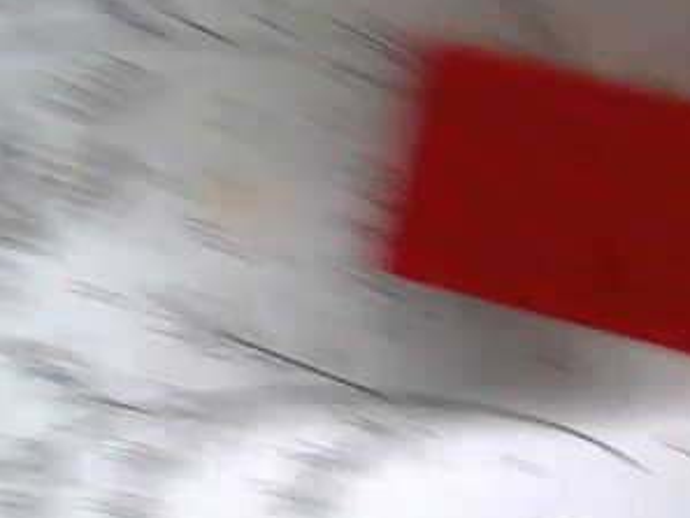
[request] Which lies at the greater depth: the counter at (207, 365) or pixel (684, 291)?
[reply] The counter at (207, 365).
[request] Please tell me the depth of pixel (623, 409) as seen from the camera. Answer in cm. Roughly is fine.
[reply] Approximately 14 cm.
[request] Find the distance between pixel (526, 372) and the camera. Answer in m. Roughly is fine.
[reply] Approximately 0.14 m.
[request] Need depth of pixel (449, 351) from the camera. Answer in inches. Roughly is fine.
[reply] Approximately 6 in.
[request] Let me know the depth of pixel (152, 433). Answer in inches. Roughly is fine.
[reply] Approximately 6 in.
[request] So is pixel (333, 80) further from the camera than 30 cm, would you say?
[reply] No.
